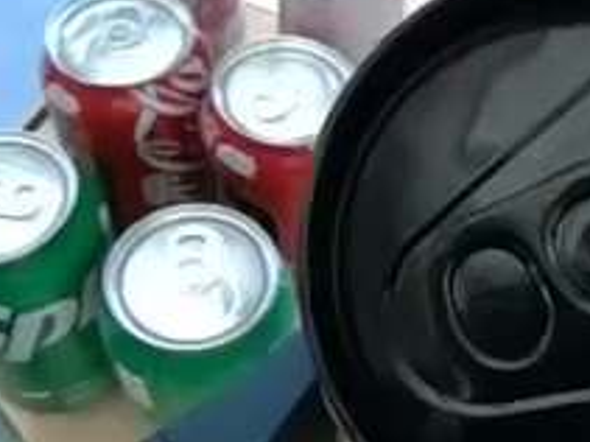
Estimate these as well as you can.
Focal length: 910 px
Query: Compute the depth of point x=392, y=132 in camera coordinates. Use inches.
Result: 3.3 in
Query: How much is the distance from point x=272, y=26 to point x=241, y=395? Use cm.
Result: 53.1 cm
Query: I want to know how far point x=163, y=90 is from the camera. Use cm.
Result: 35.9 cm
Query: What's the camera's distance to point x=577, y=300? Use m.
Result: 0.075 m
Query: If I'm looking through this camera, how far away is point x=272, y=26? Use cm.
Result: 59.7 cm
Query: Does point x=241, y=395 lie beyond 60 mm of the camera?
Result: yes
